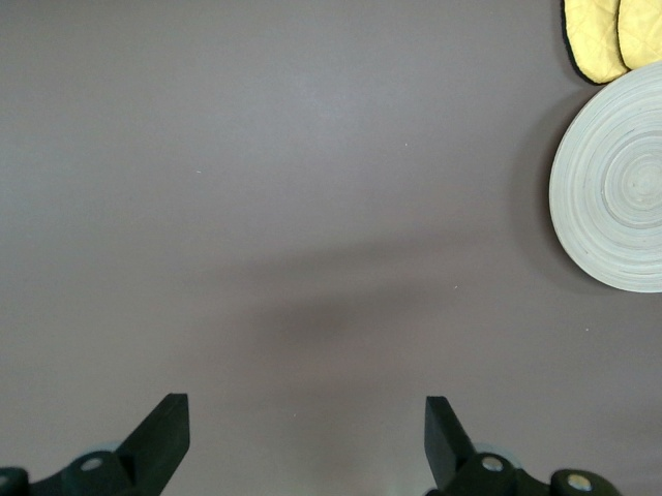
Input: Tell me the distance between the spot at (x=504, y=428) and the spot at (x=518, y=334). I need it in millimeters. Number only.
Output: 157
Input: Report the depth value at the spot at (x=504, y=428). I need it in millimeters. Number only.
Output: 621
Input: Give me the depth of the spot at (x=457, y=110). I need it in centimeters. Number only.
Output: 52.5
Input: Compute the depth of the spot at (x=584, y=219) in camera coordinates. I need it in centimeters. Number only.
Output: 53.4
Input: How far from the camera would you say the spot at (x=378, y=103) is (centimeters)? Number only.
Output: 52.3
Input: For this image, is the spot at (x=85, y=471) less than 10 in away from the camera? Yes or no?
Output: yes
